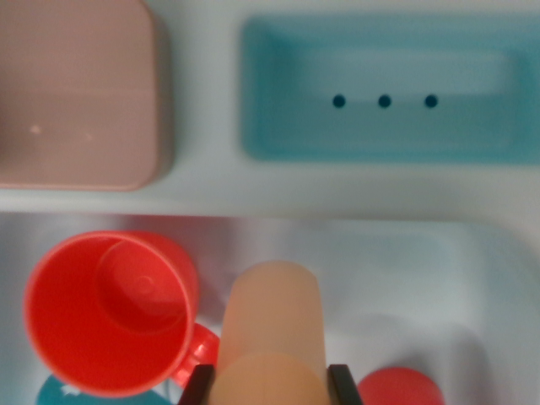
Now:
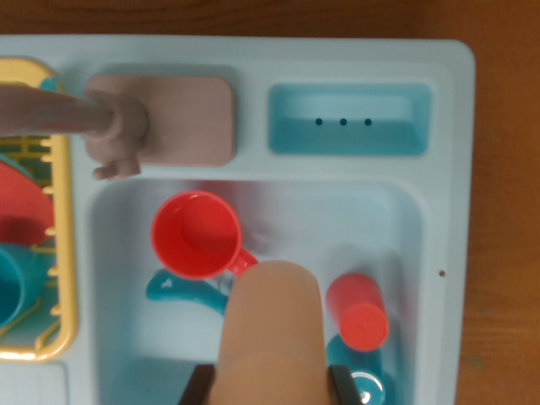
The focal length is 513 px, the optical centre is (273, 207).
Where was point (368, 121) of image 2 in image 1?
[431, 100]
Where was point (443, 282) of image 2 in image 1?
out of view
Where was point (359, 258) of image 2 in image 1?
[407, 340]
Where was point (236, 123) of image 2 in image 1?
[172, 98]
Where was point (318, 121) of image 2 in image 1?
[338, 99]
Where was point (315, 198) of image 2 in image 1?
[330, 237]
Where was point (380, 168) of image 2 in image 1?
[472, 191]
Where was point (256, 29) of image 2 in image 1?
out of view
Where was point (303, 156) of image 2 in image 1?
[311, 167]
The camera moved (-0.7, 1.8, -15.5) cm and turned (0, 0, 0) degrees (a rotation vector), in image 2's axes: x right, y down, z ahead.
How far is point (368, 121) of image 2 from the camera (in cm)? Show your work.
Match in image 1: (431, 100)
Lens distortion: small
Without the rotation = (431, 100) rotated by (0, 0, 0) degrees = (431, 100)
Shift in x = 431 - 368 = 63 px
Pixels from centre = 431 - 273 = 158 px
Depth = (focal length * move right - pixels from centre * move ahead) / shift = (513 * (-0.7) - 158 * (-15.5)) / 63 = (-359.1 - (-2449)) / 63 = 2089.9 / 63 = 33.2 cm
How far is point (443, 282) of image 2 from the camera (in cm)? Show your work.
Match in image 1: out of view, so can't triangulate
Depth by eye ≈ 31.0 cm
